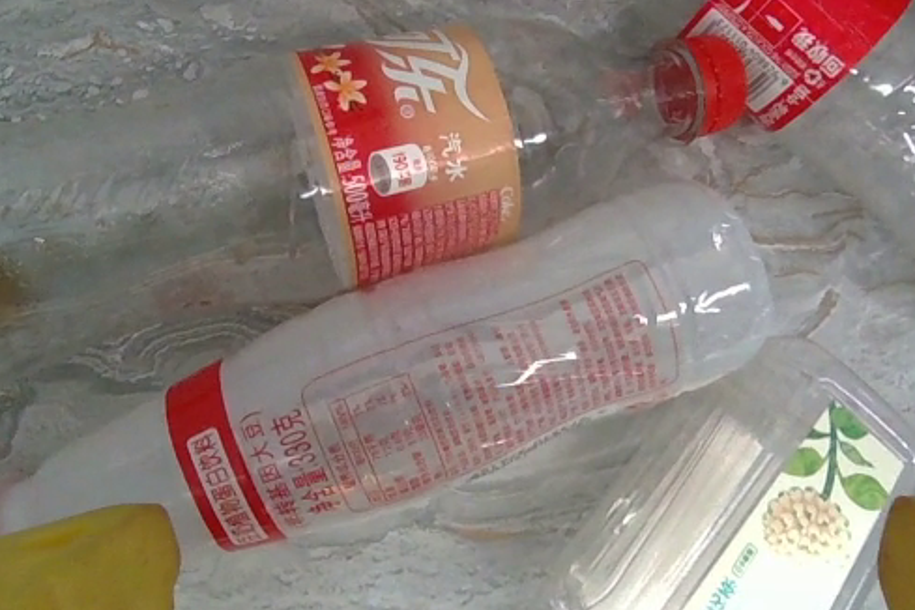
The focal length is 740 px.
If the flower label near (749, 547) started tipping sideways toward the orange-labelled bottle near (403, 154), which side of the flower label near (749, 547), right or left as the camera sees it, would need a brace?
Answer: left
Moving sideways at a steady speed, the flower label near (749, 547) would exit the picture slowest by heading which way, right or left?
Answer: left
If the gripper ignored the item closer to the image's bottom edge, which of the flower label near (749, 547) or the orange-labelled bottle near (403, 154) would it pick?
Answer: the orange-labelled bottle
